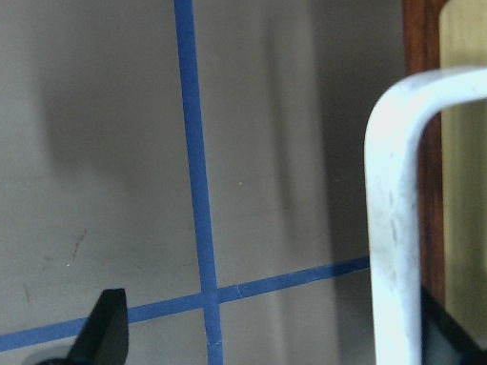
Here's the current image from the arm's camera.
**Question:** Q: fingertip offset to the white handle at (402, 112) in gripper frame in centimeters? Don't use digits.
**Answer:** four centimetres right, seven centimetres up, three centimetres back

